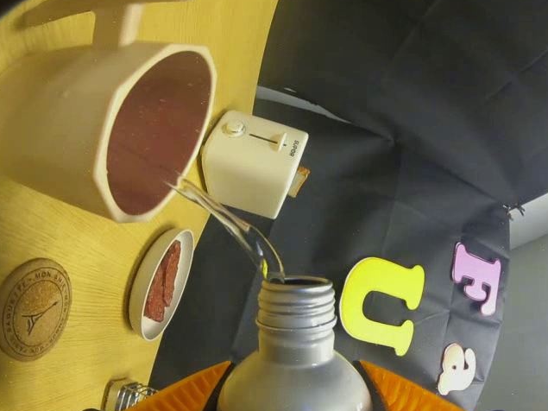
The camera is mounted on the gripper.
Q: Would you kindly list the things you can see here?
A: I can see a bottle, a mug, a toaster, a white dish with reddish-brown strips, a round cork coaster, some letter shapes, a black sheet and orange gripper fingers.
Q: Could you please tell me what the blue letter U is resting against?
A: The letter U is actually yellow, and it is against a black sheet.
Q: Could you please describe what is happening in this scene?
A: A silvery bottle held between orange gripper fingers is tipped so that clear liquid streams into a pale mug. The mug stands on a wooden surface with a small cream toaster and a white dish nearby. Behind them is a black sheet with colourful letter shapes on it.
Q: Distance, the bottle at pixel 292,400 to the cup at pixel 94,127 (millimetres)?
A: roughly 114 millimetres
Q: Depth to the cup at pixel 94,127, please. Measure in millimetres.
A: roughly 59 millimetres
